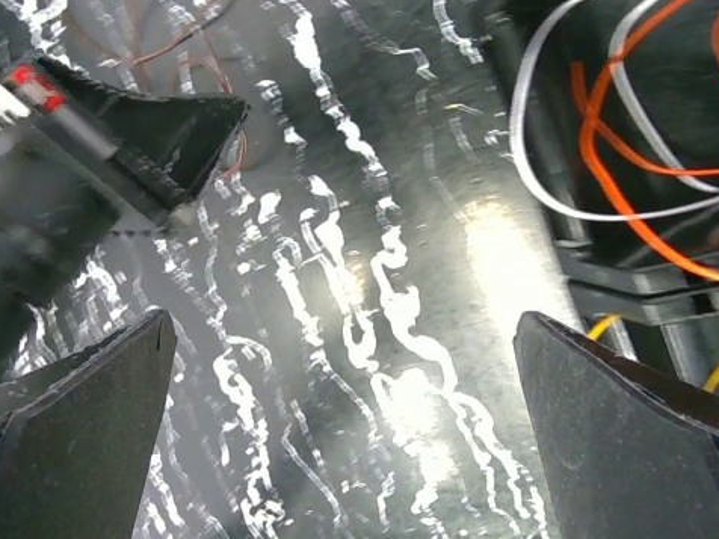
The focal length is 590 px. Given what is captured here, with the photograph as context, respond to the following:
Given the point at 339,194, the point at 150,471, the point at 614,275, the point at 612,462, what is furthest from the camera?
the point at 150,471

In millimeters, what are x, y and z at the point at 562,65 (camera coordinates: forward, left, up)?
(247, -86, 86)

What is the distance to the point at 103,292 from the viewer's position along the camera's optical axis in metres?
0.51

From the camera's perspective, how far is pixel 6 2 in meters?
0.46

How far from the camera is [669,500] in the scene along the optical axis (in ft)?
0.26

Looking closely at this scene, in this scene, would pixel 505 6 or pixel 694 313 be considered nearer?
pixel 694 313

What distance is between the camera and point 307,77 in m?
0.33

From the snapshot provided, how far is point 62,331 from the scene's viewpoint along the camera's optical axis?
0.56 m

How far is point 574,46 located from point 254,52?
0.604 feet

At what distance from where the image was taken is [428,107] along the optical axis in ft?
0.97

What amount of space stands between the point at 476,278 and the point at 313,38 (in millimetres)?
158

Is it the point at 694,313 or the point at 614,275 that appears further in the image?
the point at 614,275

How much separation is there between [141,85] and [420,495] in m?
0.33

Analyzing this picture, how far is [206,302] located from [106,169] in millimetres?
202

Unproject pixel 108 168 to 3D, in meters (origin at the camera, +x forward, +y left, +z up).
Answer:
(0.245, 0.106, 0.043)

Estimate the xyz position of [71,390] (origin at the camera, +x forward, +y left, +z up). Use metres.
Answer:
(0.093, 0.046, -0.019)

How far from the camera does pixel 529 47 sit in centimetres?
22.4

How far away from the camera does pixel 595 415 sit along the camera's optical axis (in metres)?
0.10

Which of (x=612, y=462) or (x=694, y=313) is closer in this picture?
(x=612, y=462)

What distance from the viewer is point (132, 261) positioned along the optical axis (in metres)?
0.47

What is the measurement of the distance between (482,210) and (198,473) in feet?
1.16

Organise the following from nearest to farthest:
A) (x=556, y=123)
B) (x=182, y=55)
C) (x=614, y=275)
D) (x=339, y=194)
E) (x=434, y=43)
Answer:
1. (x=614, y=275)
2. (x=556, y=123)
3. (x=434, y=43)
4. (x=339, y=194)
5. (x=182, y=55)

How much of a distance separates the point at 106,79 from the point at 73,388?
389 mm
